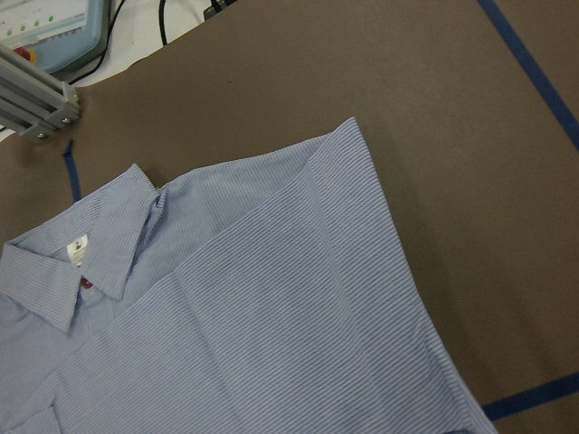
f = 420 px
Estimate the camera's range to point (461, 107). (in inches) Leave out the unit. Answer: 12.3
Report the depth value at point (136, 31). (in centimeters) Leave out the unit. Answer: 58.8
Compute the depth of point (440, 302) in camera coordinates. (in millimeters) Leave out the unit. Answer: 285
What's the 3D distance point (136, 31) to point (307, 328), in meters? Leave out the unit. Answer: 0.501
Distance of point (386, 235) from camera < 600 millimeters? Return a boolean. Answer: True
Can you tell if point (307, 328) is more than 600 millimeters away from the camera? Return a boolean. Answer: False
